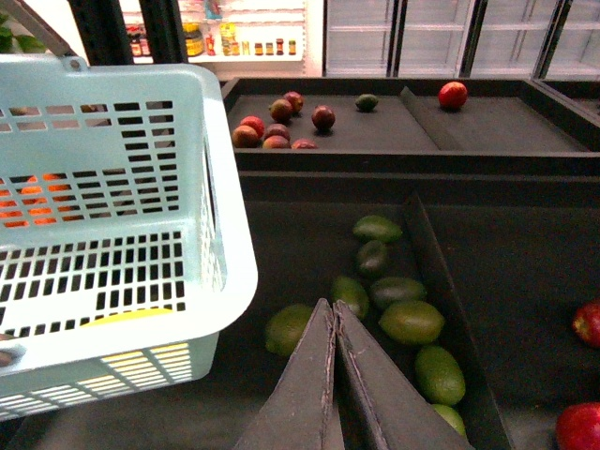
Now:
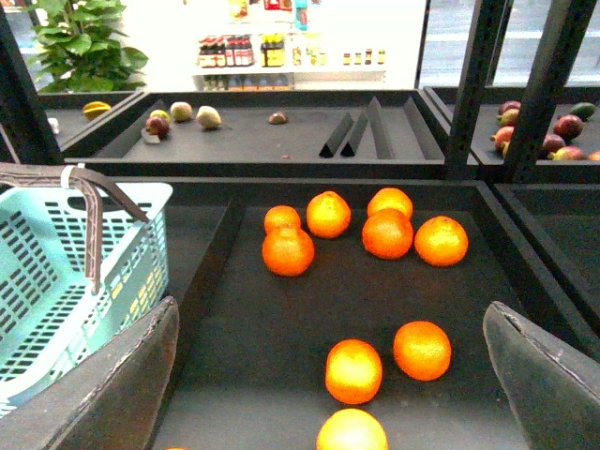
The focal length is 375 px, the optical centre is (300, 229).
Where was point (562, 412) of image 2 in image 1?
on the gripper
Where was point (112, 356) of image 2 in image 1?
on the gripper
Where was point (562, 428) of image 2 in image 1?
on the gripper
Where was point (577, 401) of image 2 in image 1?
on the gripper
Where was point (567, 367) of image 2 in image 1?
on the gripper
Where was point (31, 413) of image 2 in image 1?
on the gripper
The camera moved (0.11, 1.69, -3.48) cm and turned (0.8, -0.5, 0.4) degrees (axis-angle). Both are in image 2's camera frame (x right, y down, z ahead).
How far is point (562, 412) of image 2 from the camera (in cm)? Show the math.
In image 1: it moves with the camera, so can't triangulate
Depth by eye ≈ 7.4 cm
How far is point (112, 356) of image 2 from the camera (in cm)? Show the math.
In image 1: it moves with the camera, so can't triangulate
Depth by eye ≈ 7.4 cm
